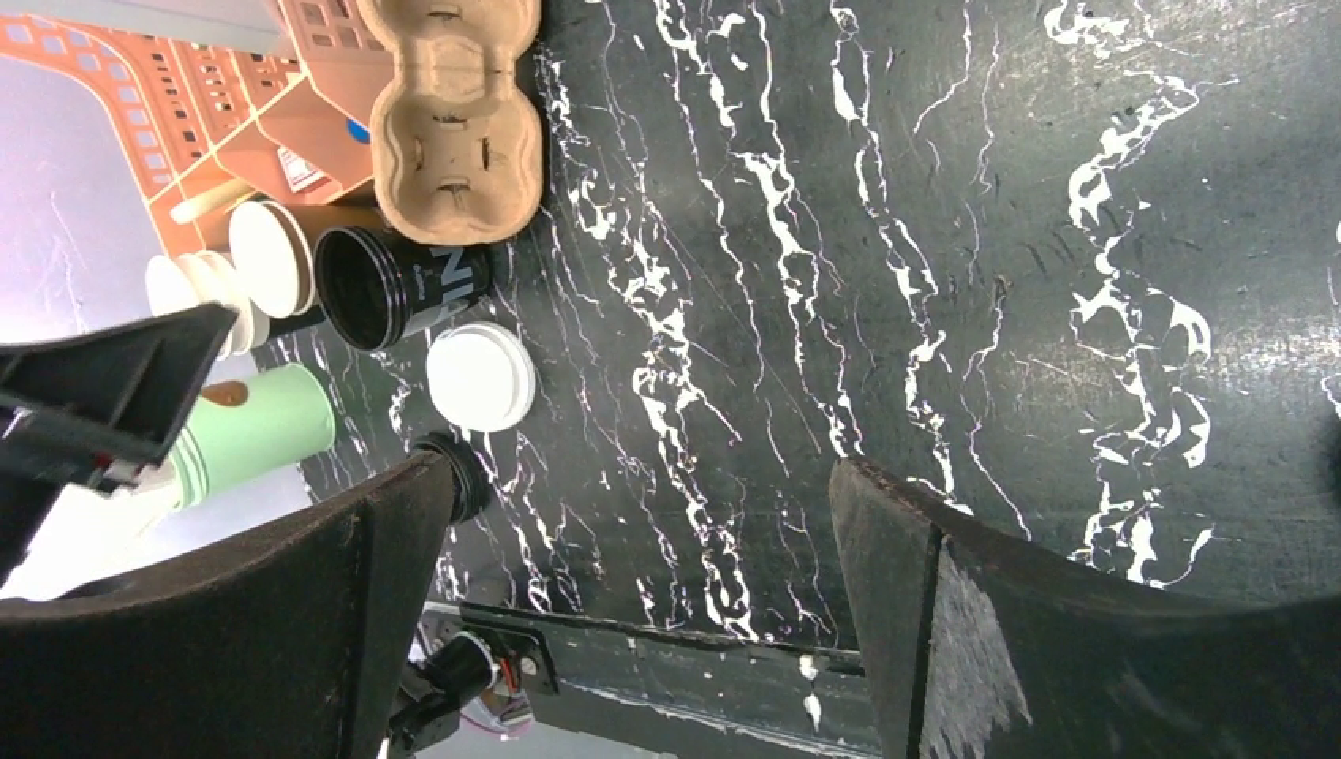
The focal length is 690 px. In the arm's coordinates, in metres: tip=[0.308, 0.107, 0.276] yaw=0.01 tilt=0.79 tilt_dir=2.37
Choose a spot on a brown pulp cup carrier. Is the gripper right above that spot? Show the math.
Brown pulp cup carrier: pixel (459, 157)
Going straight down, the gripper lands at: (945, 278)
Gap right in the picture ≈ -0.300 m
Gap up in the picture ≈ 0.056 m
Picture right, in the arm's axes = (cos(yaw), sin(yaw)) = (cos(0.01), sin(0.01)) = (1.000, 0.010)
Picture up, in the arm's axes = (-sin(yaw), cos(yaw)) = (-0.010, 1.000)
Move = gap right × picture right + gap up × picture up = -0.300 × (1.000, 0.010) + 0.056 × (-0.010, 1.000) = (-0.301, 0.053) m
Target = tip + move = (0.308, 0.107) + (-0.301, 0.053) = (0.007, 0.160) m
Length of the move = √((-0.301)² + 0.053²) = 0.306 m
Lined up (within 0.02 m)? 0.306 ≥ 0.02, so no
